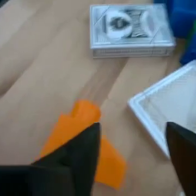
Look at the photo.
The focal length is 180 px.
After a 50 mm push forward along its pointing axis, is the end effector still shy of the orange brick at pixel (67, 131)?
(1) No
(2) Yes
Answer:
(1) No
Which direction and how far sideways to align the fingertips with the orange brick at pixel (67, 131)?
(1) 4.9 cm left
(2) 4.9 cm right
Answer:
(1) 4.9 cm left
